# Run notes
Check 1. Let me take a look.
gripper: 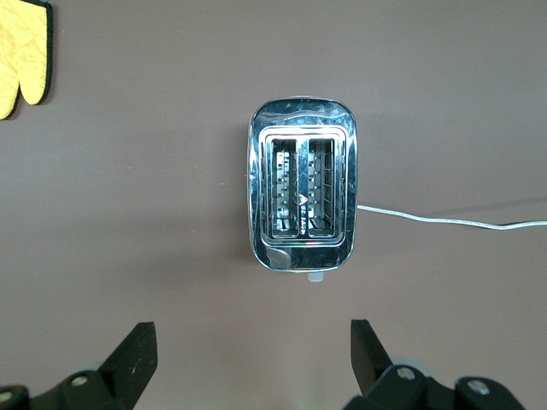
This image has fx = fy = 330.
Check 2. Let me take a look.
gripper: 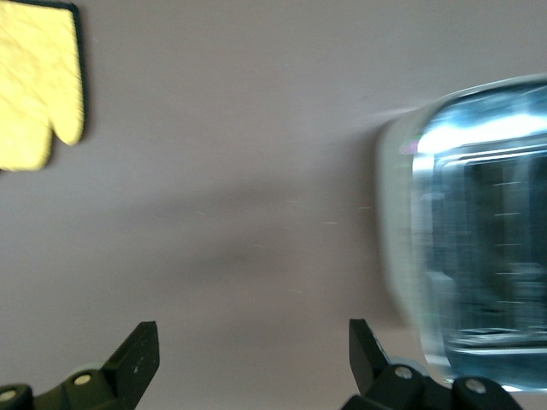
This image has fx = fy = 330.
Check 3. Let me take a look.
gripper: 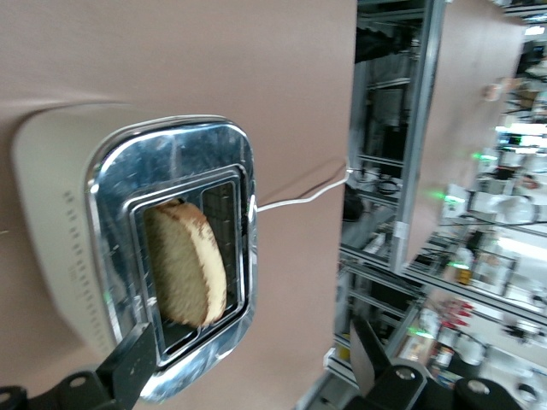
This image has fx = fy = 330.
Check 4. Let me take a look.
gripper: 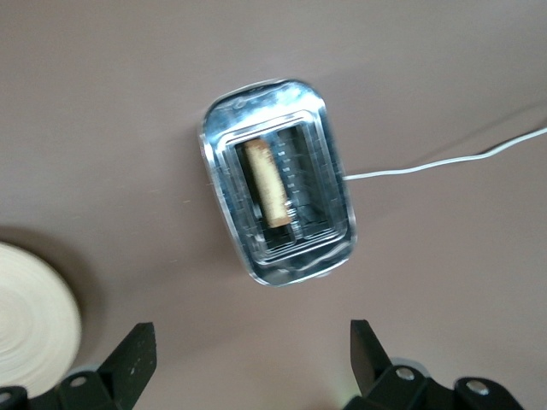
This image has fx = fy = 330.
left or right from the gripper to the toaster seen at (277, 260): Right
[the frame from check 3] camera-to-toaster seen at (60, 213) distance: 0.243 meters
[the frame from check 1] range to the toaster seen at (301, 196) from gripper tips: 0.322 meters
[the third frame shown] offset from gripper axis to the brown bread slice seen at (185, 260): Left by 0.056 meters, up by 0.009 meters
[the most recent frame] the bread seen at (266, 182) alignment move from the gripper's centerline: Right by 0.002 meters, up by 0.061 meters
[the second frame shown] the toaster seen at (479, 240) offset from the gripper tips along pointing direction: 0.096 meters
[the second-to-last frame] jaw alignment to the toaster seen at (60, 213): Left by 0.148 meters, up by 0.045 meters
